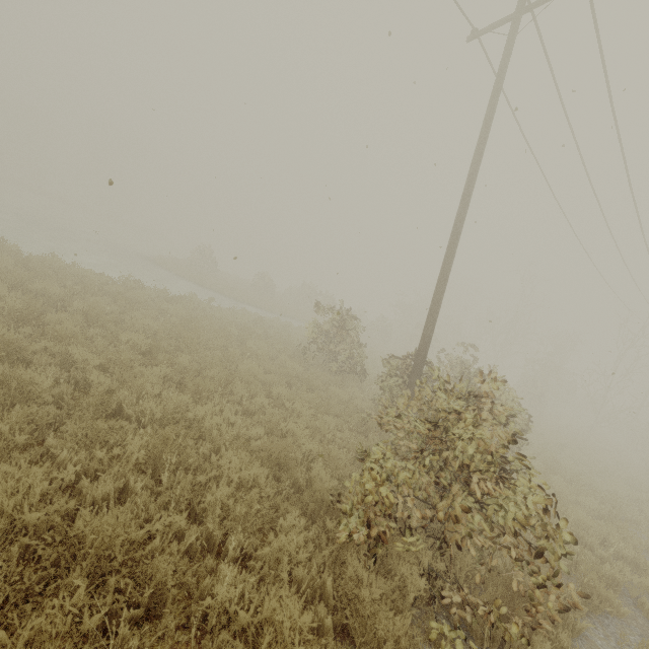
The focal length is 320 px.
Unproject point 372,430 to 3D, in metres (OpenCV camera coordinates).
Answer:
(1.21, 2.65, 8.12)

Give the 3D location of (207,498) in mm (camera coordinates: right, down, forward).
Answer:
(-1383, 2054, 3832)

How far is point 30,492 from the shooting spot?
121 inches

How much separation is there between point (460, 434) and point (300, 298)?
33.0m

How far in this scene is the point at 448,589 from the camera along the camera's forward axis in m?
4.11

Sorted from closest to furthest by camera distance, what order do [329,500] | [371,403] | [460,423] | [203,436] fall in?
[460,423]
[329,500]
[203,436]
[371,403]

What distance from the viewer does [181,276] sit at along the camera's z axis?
2481cm

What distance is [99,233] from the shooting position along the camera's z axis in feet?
105

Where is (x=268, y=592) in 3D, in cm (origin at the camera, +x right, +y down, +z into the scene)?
(-61, 290, 350)

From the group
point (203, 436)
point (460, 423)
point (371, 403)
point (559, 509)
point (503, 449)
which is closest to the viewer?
point (503, 449)

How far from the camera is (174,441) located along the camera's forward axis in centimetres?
486

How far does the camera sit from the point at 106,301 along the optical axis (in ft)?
34.4

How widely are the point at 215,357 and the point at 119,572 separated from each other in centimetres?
543

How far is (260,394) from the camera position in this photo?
7.95 m

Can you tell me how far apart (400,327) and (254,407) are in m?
34.4

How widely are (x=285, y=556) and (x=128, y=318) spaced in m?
7.85

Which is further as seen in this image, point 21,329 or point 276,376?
point 276,376

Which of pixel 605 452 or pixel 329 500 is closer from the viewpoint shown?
pixel 329 500

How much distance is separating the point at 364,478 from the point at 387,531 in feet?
2.19

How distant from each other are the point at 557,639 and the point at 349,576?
2742mm

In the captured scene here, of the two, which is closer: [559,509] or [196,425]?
[196,425]
